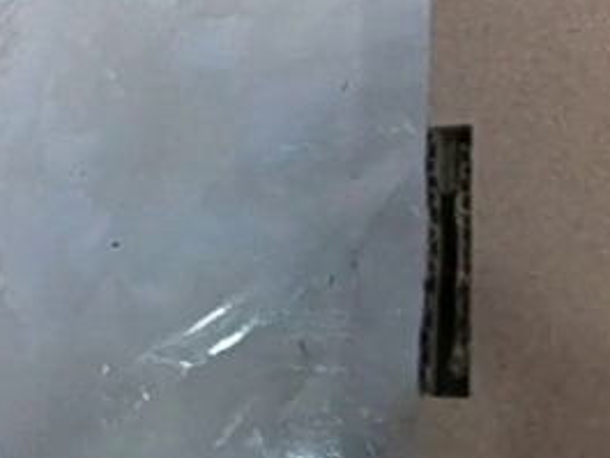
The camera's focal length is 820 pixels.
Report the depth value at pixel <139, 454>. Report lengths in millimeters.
138 millimeters
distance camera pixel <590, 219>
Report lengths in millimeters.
81 millimeters
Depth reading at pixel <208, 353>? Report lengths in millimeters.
142 millimeters
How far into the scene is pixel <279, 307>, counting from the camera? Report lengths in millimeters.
142 millimeters
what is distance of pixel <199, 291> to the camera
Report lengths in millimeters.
146 millimeters
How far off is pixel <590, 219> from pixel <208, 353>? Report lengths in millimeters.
80 millimeters
